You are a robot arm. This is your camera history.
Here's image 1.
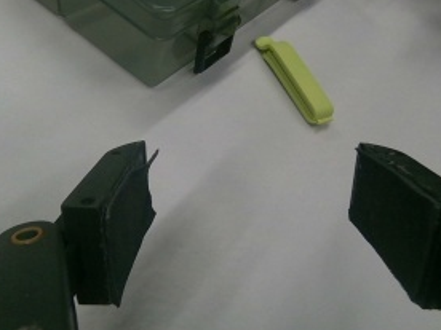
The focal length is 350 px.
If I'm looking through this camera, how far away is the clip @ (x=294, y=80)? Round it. The clip @ (x=294, y=80) sits about 19 centimetres away.
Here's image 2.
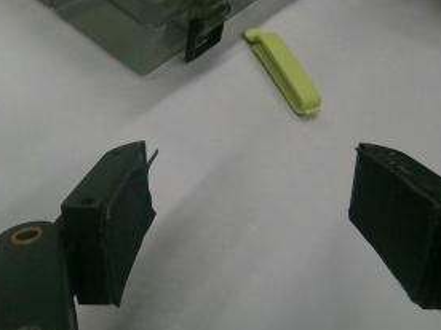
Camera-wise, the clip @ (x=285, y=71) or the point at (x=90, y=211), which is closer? That's the point at (x=90, y=211).
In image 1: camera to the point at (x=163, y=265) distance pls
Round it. Estimated at 13 centimetres.
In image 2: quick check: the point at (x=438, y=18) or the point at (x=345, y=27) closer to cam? The point at (x=345, y=27).
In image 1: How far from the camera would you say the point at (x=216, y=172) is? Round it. Approximately 16 centimetres.
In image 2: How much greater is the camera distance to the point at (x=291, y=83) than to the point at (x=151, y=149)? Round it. Roughly 3 centimetres.
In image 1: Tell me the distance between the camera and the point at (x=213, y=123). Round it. It's 17 centimetres away.
